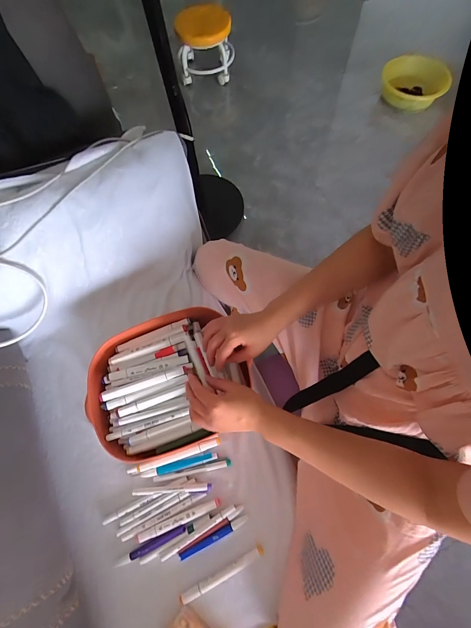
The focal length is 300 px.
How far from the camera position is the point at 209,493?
0.52m

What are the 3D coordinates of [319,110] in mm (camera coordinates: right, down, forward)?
(404, -983, 1438)

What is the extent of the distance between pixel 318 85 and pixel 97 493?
183.9 centimetres

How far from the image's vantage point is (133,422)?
0.50 m

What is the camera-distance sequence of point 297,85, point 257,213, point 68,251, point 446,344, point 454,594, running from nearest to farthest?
point 446,344 < point 68,251 < point 454,594 < point 257,213 < point 297,85

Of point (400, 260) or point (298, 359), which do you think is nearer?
point (400, 260)

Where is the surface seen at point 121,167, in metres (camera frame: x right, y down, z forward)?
(-0.203, -0.261, 0.531)

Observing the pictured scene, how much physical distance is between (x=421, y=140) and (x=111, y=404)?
1458 millimetres

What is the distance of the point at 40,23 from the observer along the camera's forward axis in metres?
0.49

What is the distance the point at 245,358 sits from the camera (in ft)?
1.60

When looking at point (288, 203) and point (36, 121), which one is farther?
point (288, 203)

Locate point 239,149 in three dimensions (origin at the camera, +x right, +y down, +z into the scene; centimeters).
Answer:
(1.7, -72.9, 131.9)

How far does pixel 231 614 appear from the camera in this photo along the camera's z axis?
47.3cm

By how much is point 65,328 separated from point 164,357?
25.4 cm

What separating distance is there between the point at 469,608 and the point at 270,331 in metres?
0.88

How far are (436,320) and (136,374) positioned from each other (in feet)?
1.50

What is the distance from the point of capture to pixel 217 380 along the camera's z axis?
0.47m

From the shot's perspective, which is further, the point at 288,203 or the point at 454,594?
the point at 288,203

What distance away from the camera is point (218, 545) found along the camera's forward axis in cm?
49.4

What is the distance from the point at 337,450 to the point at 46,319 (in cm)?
59.8

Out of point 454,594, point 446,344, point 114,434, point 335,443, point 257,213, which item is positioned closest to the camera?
point 446,344

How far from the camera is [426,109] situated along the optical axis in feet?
4.11

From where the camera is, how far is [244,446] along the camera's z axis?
0.55m
